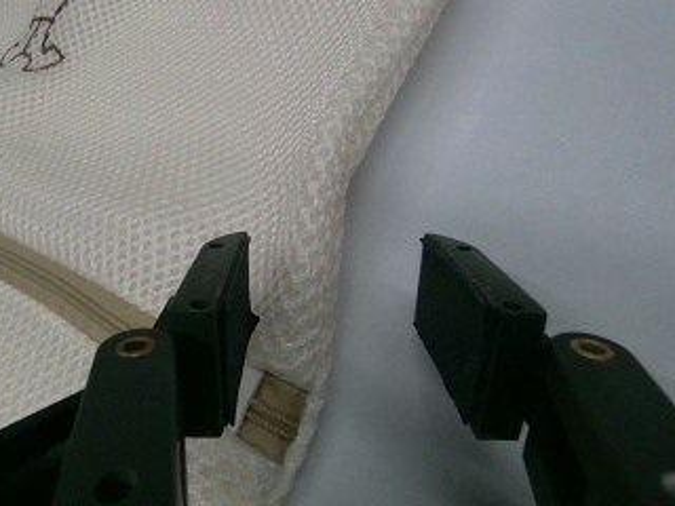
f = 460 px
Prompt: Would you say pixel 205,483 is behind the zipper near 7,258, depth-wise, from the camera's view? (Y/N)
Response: N

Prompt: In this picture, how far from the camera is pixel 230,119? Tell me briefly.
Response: Pixel 230,119 appears at a camera distance of 0.169 m.

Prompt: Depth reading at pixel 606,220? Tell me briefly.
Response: The range from the camera to pixel 606,220 is 0.125 m.

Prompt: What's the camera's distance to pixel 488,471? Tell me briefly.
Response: The distance between the lens and pixel 488,471 is 0.112 m.

